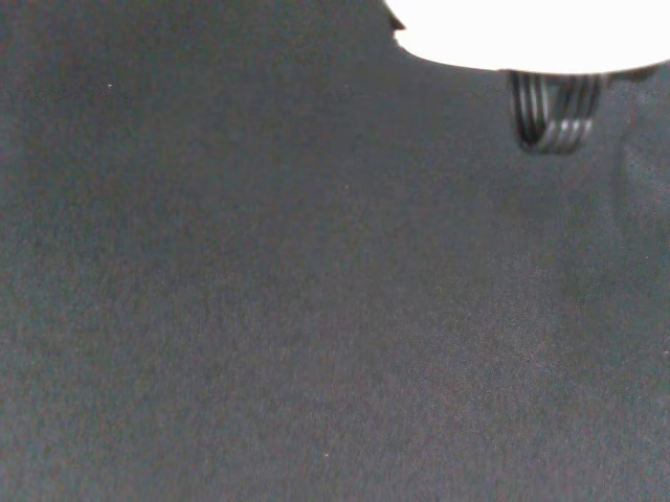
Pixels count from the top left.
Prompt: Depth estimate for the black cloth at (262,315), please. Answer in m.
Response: about 0.254 metres

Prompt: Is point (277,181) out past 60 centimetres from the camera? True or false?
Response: false

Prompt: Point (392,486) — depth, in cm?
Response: about 26.2 centimetres

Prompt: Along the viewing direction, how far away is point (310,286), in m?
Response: about 0.254 metres

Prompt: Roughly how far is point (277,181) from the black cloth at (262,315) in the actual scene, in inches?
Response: about 2.1 inches

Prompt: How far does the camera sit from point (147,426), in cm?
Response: about 25.7 centimetres

